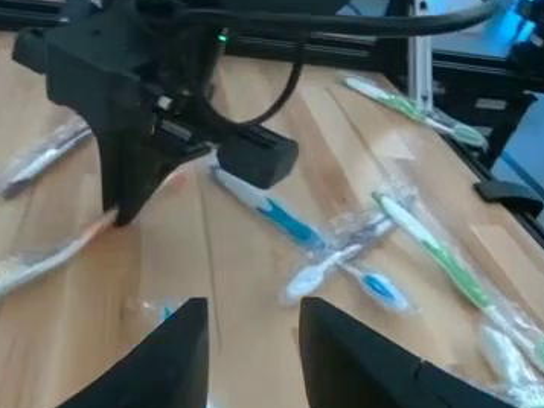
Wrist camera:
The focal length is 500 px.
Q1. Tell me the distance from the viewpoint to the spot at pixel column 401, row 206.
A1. Approximately 15.6 in

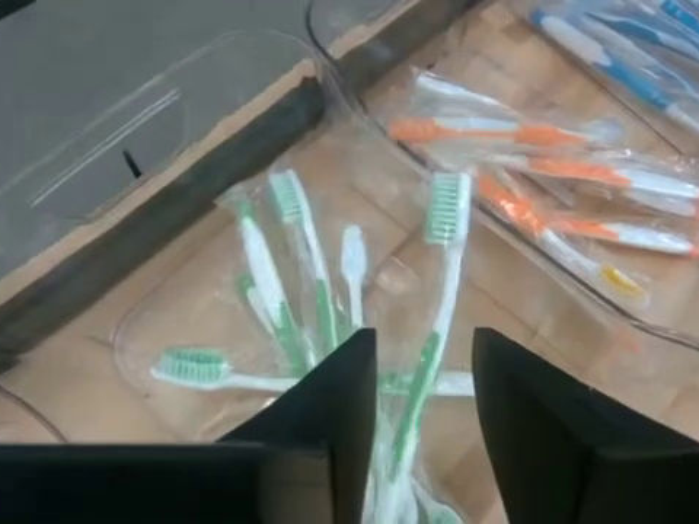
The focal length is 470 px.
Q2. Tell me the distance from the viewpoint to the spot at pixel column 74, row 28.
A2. Approximately 58.5 in

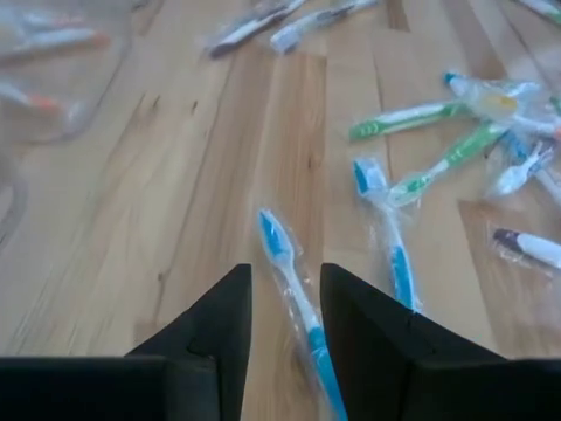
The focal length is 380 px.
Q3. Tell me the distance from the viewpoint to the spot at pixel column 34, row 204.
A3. Approximately 7.5 in

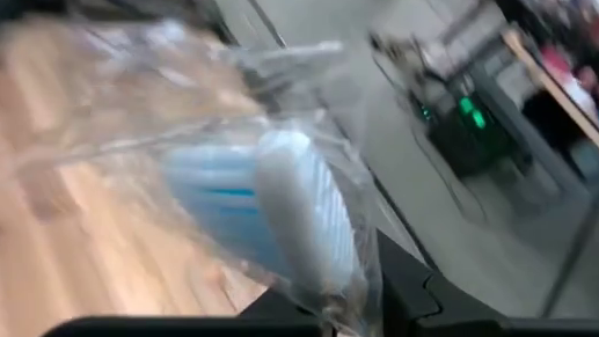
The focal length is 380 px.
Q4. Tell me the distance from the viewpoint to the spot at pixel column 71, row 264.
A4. Approximately 14.3 in

